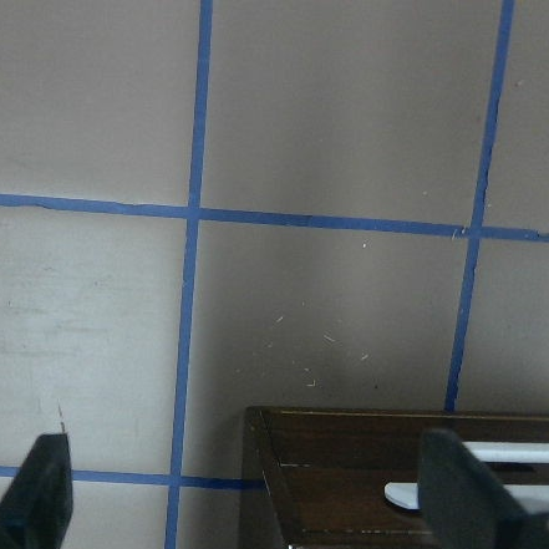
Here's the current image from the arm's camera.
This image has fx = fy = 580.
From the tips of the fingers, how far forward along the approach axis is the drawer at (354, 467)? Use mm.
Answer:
The approach-axis offset between the TCP and the drawer at (354, 467) is 232 mm.
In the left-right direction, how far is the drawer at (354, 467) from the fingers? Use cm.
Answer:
In the left-right direction, the drawer at (354, 467) is displaced from the claw by 9.0 cm right.
